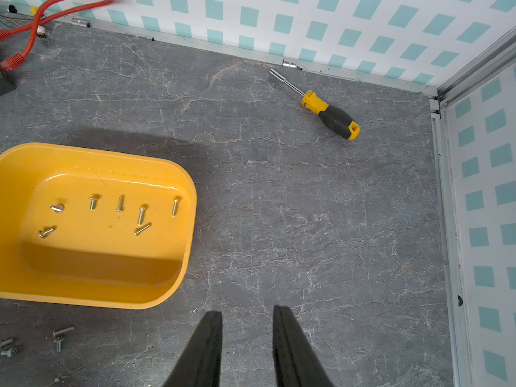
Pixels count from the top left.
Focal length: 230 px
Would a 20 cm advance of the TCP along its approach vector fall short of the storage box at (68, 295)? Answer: No.
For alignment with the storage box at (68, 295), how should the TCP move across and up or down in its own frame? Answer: 20.5 cm left; 11.9 cm down.
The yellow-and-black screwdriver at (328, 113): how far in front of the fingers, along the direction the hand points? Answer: 34.4 cm.
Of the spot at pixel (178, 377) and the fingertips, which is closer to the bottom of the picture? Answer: The spot at pixel (178, 377).
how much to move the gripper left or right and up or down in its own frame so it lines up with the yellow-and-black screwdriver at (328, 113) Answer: 13.2 cm right; 3.5 cm up.
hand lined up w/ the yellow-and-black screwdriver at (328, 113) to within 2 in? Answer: No.
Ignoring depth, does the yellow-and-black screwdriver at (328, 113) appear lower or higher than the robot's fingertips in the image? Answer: Higher.
